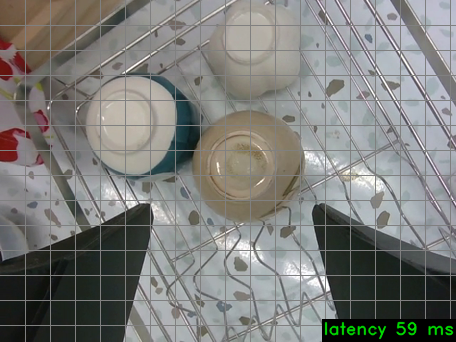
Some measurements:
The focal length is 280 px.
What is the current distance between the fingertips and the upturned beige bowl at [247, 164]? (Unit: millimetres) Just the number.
92
